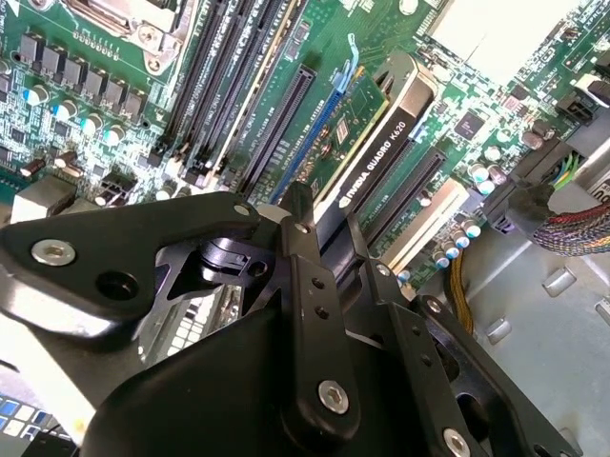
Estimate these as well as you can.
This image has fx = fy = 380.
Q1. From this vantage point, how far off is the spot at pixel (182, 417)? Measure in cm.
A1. 5.6 centimetres.

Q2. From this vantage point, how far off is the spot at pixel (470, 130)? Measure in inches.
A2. 7.7 inches.

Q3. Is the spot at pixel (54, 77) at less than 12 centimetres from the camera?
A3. No.

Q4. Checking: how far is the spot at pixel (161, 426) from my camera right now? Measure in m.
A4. 0.053 metres.

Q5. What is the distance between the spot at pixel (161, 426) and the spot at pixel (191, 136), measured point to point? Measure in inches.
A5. 6.7 inches.

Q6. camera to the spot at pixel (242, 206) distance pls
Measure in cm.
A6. 11.4 centimetres.

